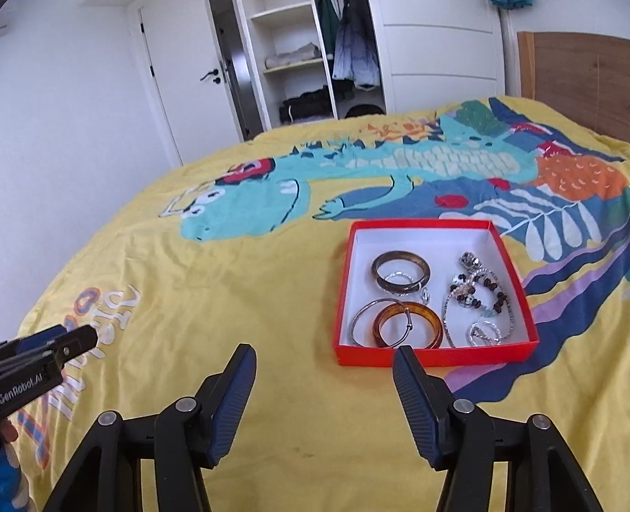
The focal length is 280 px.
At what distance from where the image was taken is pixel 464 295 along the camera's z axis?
0.295 m

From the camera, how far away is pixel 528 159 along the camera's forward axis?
0.531m

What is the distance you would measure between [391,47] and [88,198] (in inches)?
79.96

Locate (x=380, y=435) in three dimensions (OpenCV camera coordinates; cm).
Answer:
(5.5, 15.2, 20.0)

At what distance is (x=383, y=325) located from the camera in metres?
0.297

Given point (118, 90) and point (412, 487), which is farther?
point (118, 90)

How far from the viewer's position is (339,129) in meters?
1.061

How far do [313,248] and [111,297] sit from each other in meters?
0.407

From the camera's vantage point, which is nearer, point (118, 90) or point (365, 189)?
point (365, 189)

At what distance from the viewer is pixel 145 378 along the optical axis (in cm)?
29.3

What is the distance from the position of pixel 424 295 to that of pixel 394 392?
12.8cm

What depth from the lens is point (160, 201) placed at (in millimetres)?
844

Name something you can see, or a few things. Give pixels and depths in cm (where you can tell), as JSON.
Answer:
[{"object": "red box", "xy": [432, 358], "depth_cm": 23.1}, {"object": "dark brown bangle", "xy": [401, 272]}, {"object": "amber bangle", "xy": [410, 330]}, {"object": "open wardrobe", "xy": [304, 43], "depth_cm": 154.7}, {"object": "wooden headboard", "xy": [593, 75]}, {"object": "thin silver bangle", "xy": [360, 323]}]

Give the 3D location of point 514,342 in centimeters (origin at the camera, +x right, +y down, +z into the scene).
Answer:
(21.1, 8.7, 23.4)

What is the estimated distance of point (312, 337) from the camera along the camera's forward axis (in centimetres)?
30.5

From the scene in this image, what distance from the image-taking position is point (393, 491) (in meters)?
0.156

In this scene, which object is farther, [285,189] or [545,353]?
[285,189]

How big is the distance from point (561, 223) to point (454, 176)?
254 millimetres
